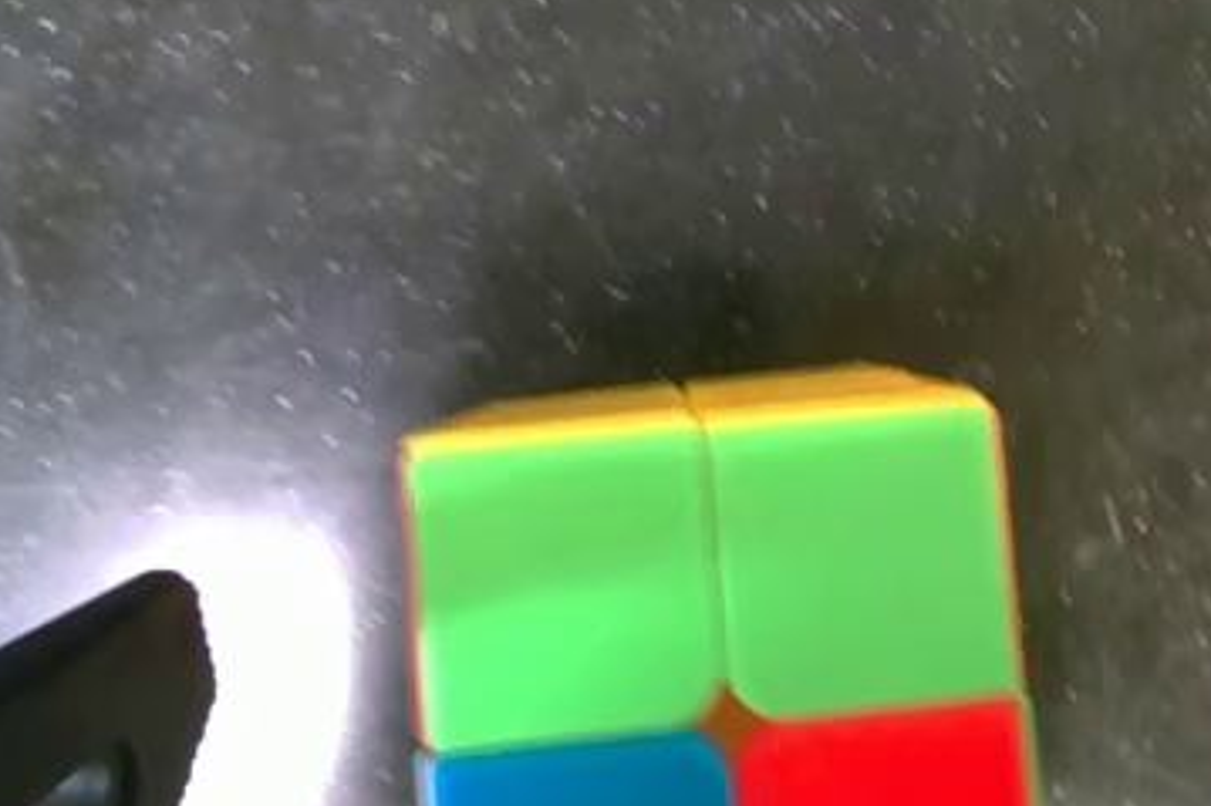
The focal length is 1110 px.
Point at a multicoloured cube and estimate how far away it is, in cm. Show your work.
Position in the image: (720, 696)
Edges: (412, 647), (1015, 612)
Apparent size = sqrt((1015 - 412)**2 + (647 - 612)**2) = 604 px
True size ~ 5.0 cm
Distance from the camera = focal length * true size / apparent size = 1110 * 5.0 / 604 = 9.2 cm
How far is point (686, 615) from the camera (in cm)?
9.1
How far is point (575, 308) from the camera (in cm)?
14.4
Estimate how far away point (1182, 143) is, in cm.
15.1
